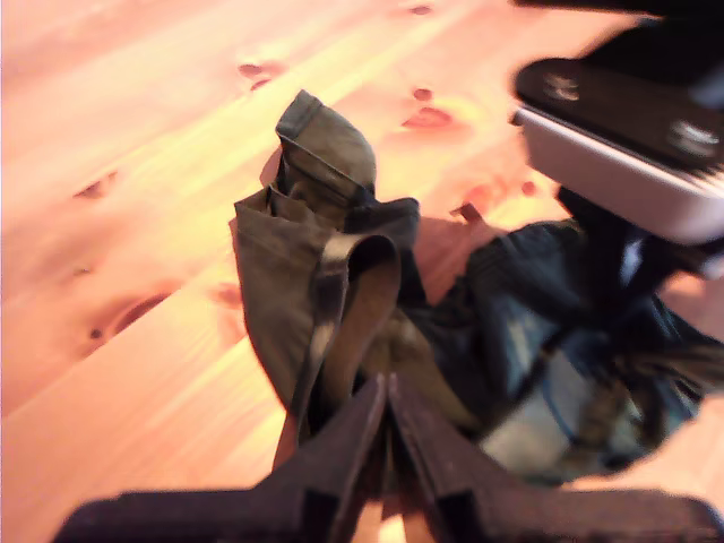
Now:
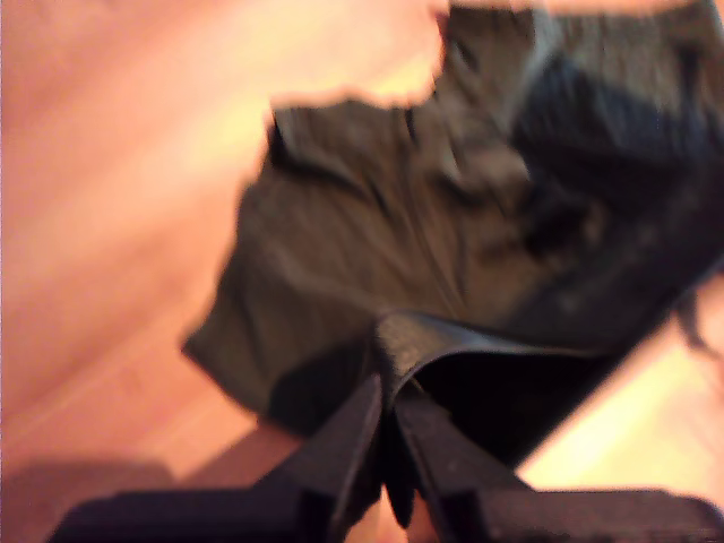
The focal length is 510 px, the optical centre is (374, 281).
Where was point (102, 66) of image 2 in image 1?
out of view
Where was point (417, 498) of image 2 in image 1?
on the gripper
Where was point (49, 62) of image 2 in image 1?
out of view
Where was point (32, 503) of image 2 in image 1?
out of view
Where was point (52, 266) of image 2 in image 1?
out of view
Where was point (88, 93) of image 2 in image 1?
out of view
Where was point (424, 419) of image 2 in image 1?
on the gripper
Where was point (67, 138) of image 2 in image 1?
out of view
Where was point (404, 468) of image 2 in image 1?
on the gripper
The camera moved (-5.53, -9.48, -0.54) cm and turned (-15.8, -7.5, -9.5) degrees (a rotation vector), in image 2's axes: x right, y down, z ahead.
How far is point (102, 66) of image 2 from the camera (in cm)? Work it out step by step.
In image 1: out of view, so can't triangulate
Depth by eye ≈ 31.4 cm
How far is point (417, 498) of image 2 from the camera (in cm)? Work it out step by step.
In image 1: it moves with the camera, so can't triangulate
Depth by eye ≈ 9.2 cm
